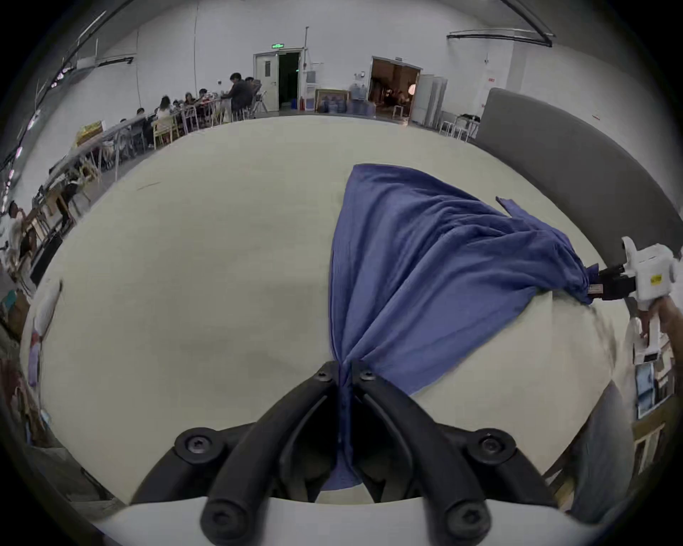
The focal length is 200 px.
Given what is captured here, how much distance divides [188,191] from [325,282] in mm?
351

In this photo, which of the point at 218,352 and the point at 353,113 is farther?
the point at 353,113

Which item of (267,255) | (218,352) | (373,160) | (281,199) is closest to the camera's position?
(218,352)

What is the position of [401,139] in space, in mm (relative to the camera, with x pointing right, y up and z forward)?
(235, 531, 667)

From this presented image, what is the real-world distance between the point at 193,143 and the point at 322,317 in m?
0.994

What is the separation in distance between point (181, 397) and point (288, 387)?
0.296 ft

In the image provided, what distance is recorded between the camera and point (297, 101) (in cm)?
474.9

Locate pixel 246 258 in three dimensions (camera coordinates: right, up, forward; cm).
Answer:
(-10.3, 1.7, 20.3)

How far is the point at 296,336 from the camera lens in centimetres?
15.5

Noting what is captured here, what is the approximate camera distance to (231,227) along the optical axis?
235 mm

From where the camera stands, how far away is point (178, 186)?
0.321 m

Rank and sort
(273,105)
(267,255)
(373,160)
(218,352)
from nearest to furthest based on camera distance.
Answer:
(218,352) < (267,255) < (373,160) < (273,105)

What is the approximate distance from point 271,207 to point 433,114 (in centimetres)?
709.6

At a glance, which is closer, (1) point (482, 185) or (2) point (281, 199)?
(2) point (281, 199)

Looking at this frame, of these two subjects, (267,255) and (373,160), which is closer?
(267,255)

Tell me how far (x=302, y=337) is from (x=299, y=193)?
23.2 cm

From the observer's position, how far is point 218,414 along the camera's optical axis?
0.106 m

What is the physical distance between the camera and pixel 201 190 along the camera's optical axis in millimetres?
303

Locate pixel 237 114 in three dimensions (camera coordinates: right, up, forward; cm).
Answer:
(-232.0, 355.1, 320.9)

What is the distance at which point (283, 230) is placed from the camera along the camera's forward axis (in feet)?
0.776

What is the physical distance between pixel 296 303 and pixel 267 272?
0.155ft

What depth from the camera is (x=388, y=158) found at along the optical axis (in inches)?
18.43

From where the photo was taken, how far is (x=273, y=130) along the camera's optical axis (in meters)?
0.633
